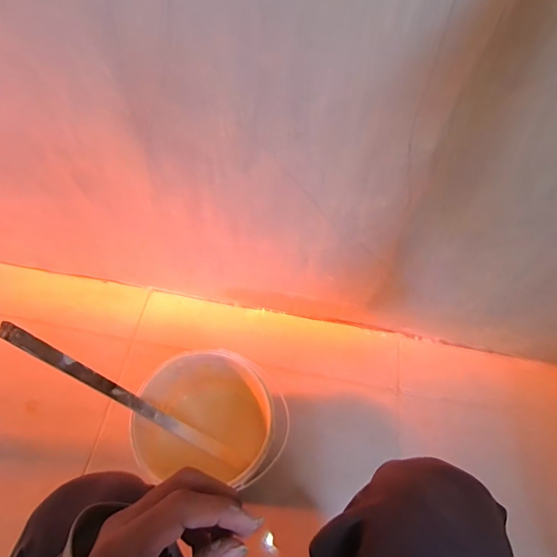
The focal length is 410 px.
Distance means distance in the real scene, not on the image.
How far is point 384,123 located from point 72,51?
318mm

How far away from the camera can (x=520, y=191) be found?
18.96 inches

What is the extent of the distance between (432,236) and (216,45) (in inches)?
14.03

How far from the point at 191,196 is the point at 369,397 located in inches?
18.11

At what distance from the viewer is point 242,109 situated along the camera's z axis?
0.441m

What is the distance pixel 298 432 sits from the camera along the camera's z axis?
70.5cm

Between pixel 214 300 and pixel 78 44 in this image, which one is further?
pixel 214 300

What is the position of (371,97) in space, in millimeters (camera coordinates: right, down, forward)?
(88, -171, 402)

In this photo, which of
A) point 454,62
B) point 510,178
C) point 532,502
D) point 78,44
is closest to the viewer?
point 454,62

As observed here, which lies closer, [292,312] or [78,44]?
[78,44]

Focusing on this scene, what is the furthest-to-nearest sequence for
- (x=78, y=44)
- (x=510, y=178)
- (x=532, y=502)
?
1. (x=532, y=502)
2. (x=510, y=178)
3. (x=78, y=44)

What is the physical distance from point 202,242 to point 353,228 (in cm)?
25.0

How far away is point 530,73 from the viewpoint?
14.30 inches

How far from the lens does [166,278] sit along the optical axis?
0.814 m

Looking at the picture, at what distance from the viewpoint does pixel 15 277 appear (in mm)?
858

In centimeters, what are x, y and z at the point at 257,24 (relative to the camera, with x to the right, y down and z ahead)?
(-1.8, -21.9, 36.7)

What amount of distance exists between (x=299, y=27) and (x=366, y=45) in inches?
2.34

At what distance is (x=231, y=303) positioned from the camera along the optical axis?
2.707 feet

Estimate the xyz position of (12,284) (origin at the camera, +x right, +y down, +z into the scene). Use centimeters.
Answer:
(-56.0, 1.3, 86.0)

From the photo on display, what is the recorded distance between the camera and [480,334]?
76.0 centimetres

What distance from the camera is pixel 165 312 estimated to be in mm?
808

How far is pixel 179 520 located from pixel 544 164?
1.546ft

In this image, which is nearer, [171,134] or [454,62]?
[454,62]
